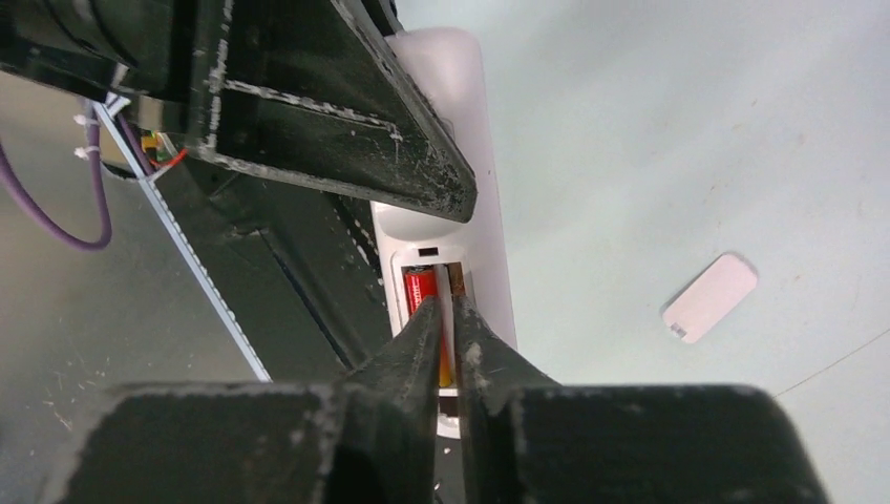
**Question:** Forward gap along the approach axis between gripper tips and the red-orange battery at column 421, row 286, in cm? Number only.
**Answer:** 0.5

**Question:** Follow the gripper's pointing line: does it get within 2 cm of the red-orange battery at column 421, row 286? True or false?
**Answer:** True

